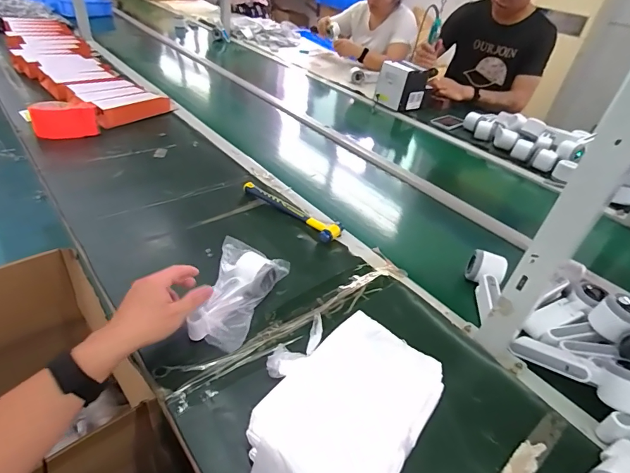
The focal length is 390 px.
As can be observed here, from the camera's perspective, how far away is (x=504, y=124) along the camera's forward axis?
50.03 inches

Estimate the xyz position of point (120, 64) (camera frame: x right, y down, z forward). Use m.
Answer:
(-0.733, -0.645, 1.426)

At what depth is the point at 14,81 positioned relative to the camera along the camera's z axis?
3.981 feet

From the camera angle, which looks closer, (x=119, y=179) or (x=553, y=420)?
(x=553, y=420)

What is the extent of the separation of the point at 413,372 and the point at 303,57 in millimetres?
1837

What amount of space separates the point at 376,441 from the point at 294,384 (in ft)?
0.358

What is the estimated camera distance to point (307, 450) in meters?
0.409

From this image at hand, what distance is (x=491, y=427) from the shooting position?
1.617 feet

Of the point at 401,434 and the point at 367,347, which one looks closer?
the point at 401,434

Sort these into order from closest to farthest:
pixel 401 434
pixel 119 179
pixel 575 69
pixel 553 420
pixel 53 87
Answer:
pixel 401 434
pixel 553 420
pixel 119 179
pixel 53 87
pixel 575 69

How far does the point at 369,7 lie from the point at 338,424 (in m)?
1.970

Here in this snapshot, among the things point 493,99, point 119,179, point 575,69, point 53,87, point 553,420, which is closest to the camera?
point 553,420

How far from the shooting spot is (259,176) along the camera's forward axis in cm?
92.1

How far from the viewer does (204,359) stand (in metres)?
0.514

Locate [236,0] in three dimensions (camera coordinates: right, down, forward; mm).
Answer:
(-508, -1520, 2482)

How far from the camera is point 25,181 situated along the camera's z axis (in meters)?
2.029

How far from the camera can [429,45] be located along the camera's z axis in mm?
1405

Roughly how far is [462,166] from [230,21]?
4.726 feet

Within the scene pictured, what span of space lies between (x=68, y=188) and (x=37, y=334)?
1.027 ft

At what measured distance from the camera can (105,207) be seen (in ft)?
2.443

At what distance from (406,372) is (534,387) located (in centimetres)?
19.6

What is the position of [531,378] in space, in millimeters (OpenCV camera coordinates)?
(305, 201, 560)

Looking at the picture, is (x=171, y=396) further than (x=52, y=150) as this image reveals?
No
